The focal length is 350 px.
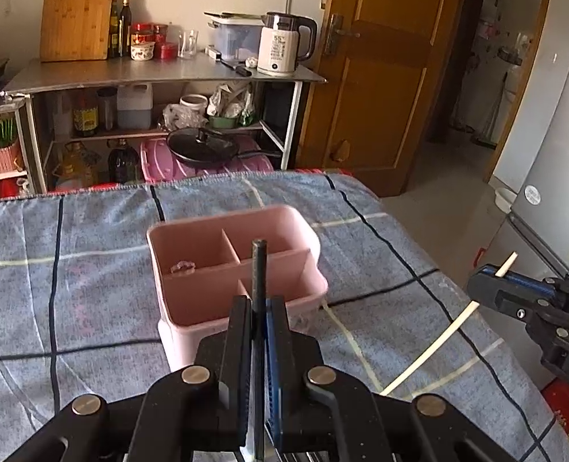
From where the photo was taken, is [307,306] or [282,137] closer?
[307,306]

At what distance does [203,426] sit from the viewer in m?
0.064

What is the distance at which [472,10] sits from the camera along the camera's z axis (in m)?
2.417

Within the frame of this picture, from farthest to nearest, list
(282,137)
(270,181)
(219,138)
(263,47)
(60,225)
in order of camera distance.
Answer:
1. (282,137)
2. (219,138)
3. (263,47)
4. (270,181)
5. (60,225)

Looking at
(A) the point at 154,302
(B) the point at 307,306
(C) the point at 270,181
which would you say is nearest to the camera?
(B) the point at 307,306

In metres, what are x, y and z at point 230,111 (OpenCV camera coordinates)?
(-0.249, -0.558, 1.574)

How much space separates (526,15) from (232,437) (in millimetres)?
4056

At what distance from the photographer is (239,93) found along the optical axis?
158.0 cm

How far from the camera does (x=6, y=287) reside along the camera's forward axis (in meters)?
0.352

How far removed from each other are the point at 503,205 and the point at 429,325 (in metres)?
2.422

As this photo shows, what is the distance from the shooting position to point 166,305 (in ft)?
0.904

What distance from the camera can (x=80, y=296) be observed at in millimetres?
375

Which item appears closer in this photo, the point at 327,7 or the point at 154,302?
the point at 154,302

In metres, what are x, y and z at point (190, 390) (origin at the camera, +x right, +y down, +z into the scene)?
(-0.020, 0.035, 0.070)

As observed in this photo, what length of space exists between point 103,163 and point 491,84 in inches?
148.28

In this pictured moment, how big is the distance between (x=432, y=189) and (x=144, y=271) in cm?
234.5

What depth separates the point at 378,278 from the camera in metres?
0.504

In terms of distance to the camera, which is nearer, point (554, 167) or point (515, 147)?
point (554, 167)

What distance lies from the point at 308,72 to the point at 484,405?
4.358 feet

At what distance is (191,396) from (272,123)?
1.656 meters

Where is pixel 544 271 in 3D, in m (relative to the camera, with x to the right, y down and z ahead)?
(0.769, 0.127, 0.830)

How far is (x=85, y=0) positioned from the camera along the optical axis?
3.441 feet

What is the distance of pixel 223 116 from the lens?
155.8cm
